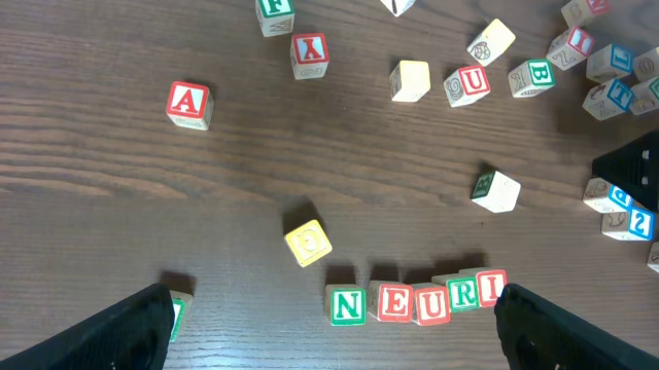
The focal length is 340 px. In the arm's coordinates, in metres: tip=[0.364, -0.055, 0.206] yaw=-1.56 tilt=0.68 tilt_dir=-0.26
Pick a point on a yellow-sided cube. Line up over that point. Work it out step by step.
Yellow-sided cube: at (307, 242)
Where the gripper would land: (280, 267)
Offset right in the picture ≈ 0.019 m
Offset up in the picture ≈ 0.023 m
Picture right, in the arm's axes = (cos(yaw), sin(yaw)) = (cos(-1.56), sin(-1.56)) = (0.011, -1.000)
Picture up, in the arm's axes = (-sin(yaw), cos(yaw)) = (1.000, 0.011)
Move = offset right × picture right + offset up × picture up = 0.019 × (0.011, -1.000) + 0.023 × (1.000, 0.011) = (0.023, -0.019) m
New position = tip + move = (0.364, -0.055) + (0.023, -0.019) = (0.387, -0.074) m
Distance to move = √(0.023² + (-0.019)²) = 0.030 m
Lined up before the move (within 0.02 m)? 0.030 ≥ 0.02, so no
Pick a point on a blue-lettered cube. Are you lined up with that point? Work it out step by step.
Blue-lettered cube: at (610, 98)
Where the gripper would land: (280, 267)
Offset right in the picture ≈ 0.350 m
Offset up in the picture ≈ 0.182 m
Picture right, in the arm's axes = (cos(yaw), sin(yaw)) = (cos(-1.56), sin(-1.56)) = (0.011, -1.000)
Picture up, in the arm's axes = (-sin(yaw), cos(yaw)) = (1.000, 0.011)
Move = offset right × picture right + offset up × picture up = 0.350 × (0.011, -1.000) + 0.182 × (1.000, 0.011) = (0.186, -0.348) m
New position = tip + move = (0.364, -0.055) + (0.186, -0.348) = (0.550, -0.403) m
Distance to move = √(0.186² + (-0.348)²) = 0.395 m
Lined up (within 0.02 m)? 0.395 ≥ 0.02, so no
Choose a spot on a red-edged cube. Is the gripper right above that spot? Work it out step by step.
Red-edged cube: at (191, 104)
Where the gripper would land: (280, 267)
Offset right in the picture ≈ -0.082 m
Offset up in the picture ≈ 0.135 m
Picture right, in the arm's axes = (cos(yaw), sin(yaw)) = (cos(-1.56), sin(-1.56)) = (0.011, -1.000)
Picture up, in the arm's axes = (-sin(yaw), cos(yaw)) = (1.000, 0.011)
Move = offset right × picture right + offset up × picture up = -0.082 × (0.011, -1.000) + 0.135 × (1.000, 0.011) = (0.134, 0.083) m
New position = tip + move = (0.364, -0.055) + (0.134, 0.083) = (0.498, 0.028) m
Distance to move = √(0.134² + 0.083²) = 0.158 m
Lined up (within 0.02 m)? 0.158 ≥ 0.02, so no
